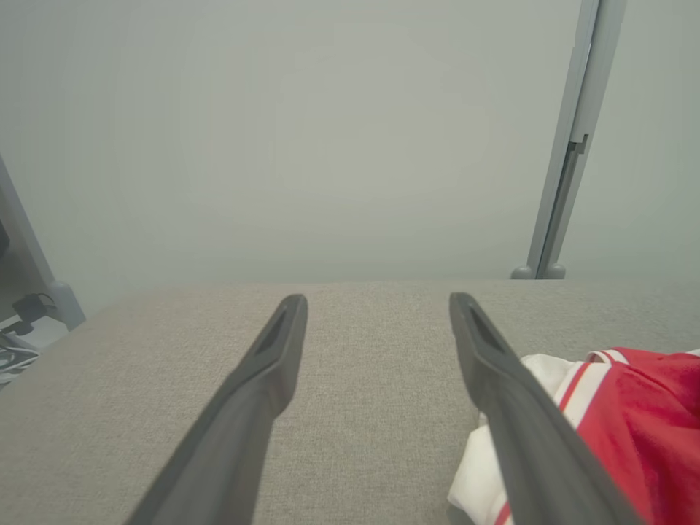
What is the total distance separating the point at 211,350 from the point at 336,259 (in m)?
0.417

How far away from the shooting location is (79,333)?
0.404 meters

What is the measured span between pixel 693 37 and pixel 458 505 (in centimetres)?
79.9

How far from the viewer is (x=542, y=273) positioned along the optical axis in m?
0.754

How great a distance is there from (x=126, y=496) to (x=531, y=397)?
25.5 centimetres

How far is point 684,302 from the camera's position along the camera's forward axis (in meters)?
0.363

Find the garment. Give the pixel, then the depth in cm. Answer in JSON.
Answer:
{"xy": [685, 424], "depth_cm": 16.3}

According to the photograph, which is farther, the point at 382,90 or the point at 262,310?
the point at 382,90

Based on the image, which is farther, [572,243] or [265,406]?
[572,243]

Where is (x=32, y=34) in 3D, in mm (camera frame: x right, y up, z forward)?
(-486, 349, 576)

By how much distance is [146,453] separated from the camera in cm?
24.3

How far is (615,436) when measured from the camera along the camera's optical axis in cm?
16.7

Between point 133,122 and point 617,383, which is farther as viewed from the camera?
point 133,122

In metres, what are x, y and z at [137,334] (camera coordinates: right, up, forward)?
(-0.216, -0.074, 0.381)

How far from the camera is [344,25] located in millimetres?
559

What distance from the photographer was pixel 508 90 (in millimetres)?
585

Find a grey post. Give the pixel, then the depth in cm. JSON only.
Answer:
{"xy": [566, 145], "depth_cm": 62.4}

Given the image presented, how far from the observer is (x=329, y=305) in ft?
1.314

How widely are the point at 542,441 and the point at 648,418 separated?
17.8 cm
